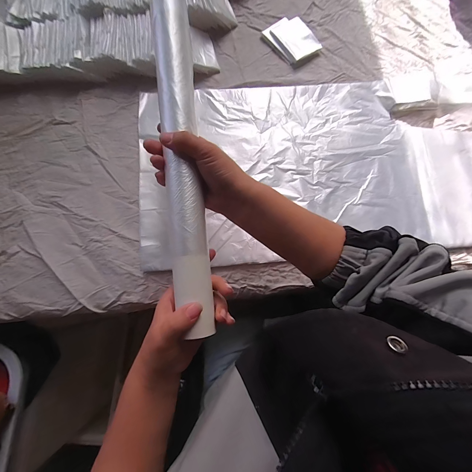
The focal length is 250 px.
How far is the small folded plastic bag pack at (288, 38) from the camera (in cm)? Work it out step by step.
Endpoints: (277, 21), (305, 59)
Real span ≈ 9.0 cm
Apparent span = √((305 - 277)² + (59 - 21)²) = 47 px
Distance = focal length · real span / apparent span = 250 · 9.0 / 47 = 47.9 cm
